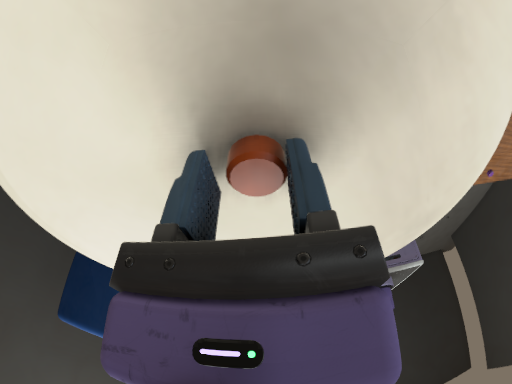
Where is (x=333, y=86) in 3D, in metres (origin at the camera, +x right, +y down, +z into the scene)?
(0.041, -0.056, 0.102)

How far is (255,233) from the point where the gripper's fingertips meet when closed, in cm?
9.6

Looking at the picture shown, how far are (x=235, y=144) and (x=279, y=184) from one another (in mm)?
35

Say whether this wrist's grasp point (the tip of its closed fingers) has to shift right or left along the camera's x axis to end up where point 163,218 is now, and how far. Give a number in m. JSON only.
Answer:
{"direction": "left", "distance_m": 0.036}

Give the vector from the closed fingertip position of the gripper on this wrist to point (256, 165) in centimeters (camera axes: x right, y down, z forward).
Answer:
(0.4, 0.0, -1.4)

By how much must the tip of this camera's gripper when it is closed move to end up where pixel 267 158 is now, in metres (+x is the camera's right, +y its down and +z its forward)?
(0.010, -0.003, -0.017)

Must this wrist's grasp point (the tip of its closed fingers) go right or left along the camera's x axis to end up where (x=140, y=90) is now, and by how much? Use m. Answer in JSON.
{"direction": "left", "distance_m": 0.061}

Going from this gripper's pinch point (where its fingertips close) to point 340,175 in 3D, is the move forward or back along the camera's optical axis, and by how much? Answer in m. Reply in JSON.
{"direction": "forward", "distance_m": 0.021}

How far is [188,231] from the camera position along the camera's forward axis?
87 mm

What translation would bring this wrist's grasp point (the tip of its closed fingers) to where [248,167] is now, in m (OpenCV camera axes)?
(0.000, 0.001, -0.013)

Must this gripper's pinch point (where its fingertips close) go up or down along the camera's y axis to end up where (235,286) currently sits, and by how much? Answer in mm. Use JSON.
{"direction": "down", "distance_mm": 41}

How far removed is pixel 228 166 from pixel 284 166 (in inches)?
1.22

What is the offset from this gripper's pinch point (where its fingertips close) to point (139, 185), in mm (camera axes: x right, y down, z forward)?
(-90, 9, 27)

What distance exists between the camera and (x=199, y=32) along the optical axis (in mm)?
81

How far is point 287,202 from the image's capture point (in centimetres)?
17.4

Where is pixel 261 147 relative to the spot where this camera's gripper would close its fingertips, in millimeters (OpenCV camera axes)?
(7, -10, -15)

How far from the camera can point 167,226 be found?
83 mm

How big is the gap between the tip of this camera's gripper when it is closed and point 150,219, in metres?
0.12

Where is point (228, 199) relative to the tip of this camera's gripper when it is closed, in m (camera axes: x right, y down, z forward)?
(-0.018, 0.020, 0.040)

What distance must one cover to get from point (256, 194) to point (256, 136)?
0.04 metres
